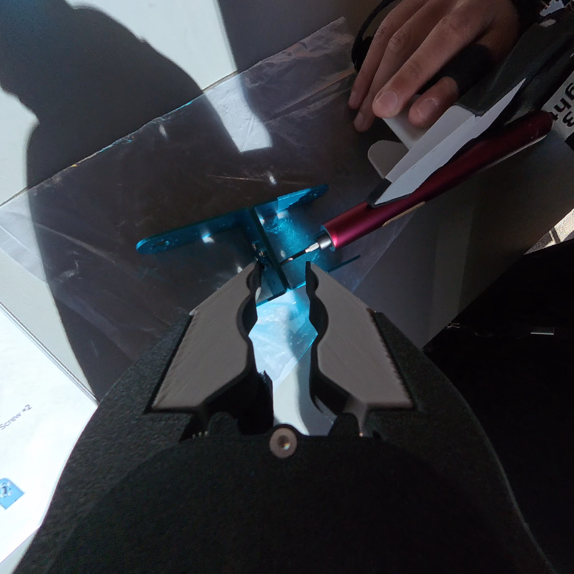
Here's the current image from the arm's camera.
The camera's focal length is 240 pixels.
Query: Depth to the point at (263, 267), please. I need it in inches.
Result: 5.9in
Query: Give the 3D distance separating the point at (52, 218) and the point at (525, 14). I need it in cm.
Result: 30.0cm
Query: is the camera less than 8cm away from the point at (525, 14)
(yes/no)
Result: No
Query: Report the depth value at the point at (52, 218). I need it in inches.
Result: 5.1in
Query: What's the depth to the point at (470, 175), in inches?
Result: 6.3in
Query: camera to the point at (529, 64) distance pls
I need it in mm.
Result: 122mm
